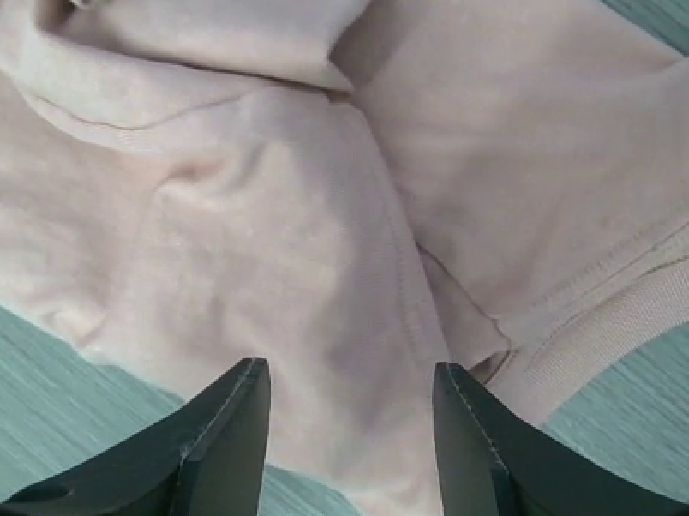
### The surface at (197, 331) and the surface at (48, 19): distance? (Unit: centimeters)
about 8.9 centimeters

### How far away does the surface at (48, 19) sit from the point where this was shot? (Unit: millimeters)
about 175 millimeters

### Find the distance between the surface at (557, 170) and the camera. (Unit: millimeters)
about 203 millimeters

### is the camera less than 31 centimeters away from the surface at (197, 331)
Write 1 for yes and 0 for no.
1

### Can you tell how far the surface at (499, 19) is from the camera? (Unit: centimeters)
about 20.0 centimeters

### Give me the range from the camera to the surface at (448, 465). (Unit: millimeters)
about 123 millimeters

